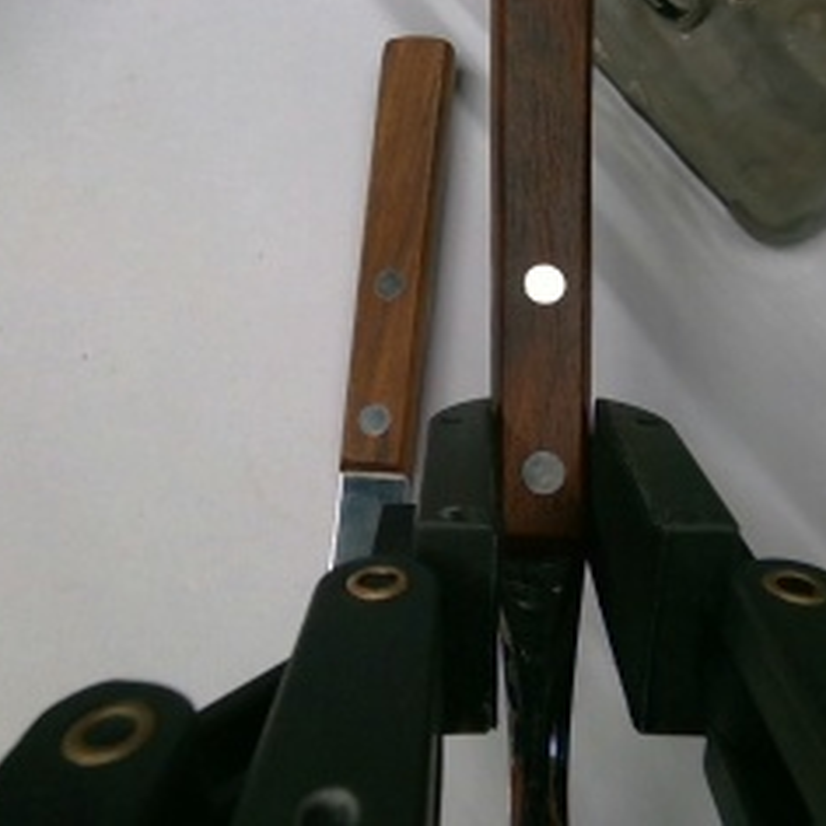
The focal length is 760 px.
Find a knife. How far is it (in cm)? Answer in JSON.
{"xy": [418, 82], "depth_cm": 16.2}
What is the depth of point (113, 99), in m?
0.184
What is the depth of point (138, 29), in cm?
19.0
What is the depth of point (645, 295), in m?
0.154
